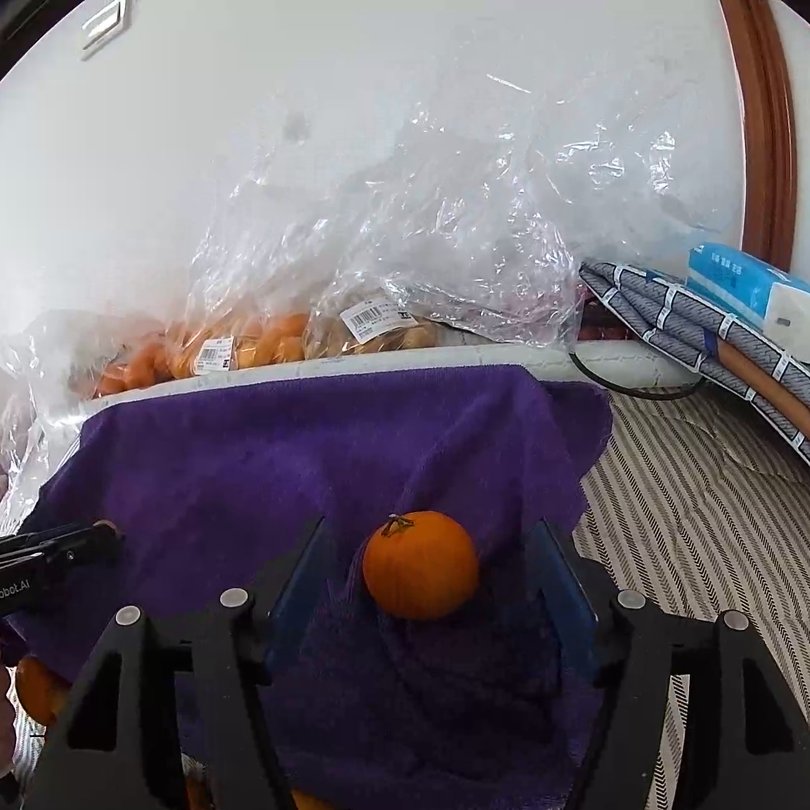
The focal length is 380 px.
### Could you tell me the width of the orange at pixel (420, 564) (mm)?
The orange at pixel (420, 564): about 44 millimetres.

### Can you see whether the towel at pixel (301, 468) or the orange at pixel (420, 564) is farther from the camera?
The towel is the farther one.

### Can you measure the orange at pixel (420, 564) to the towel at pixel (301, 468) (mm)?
Best guess: 109 millimetres.

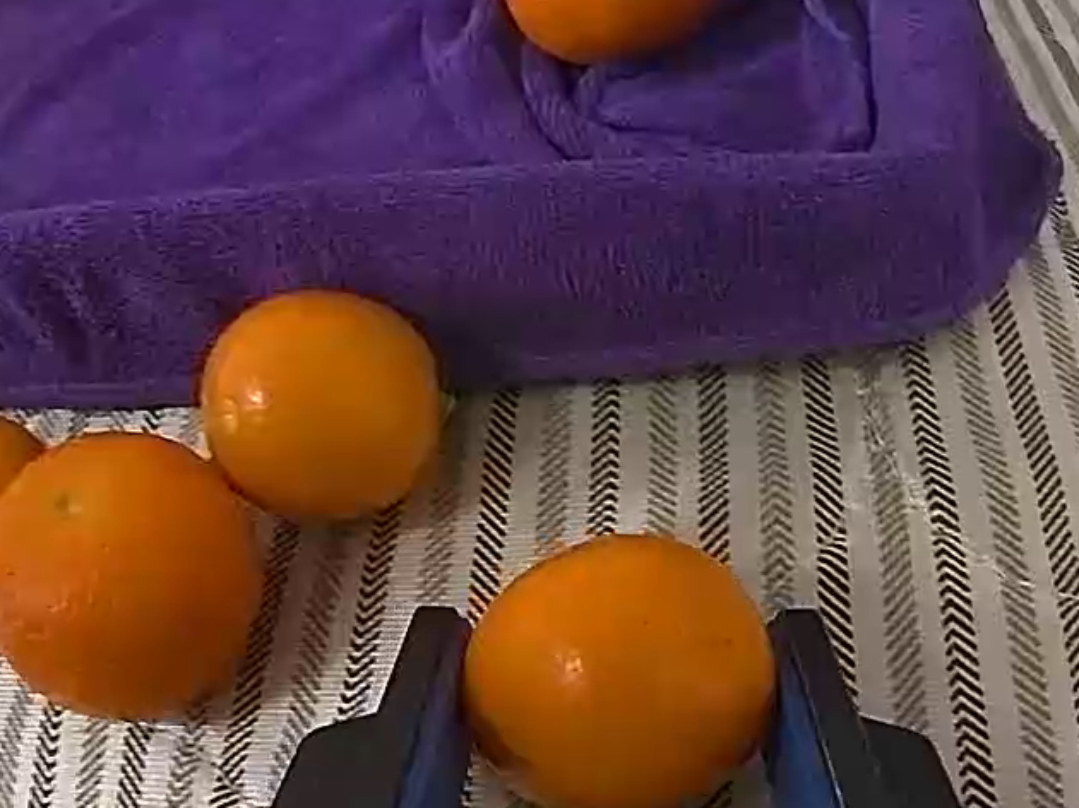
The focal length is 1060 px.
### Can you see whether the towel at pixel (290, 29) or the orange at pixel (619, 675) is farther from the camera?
The towel is the farther one.

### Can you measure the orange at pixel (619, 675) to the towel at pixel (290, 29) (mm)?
Best guess: 196 millimetres.

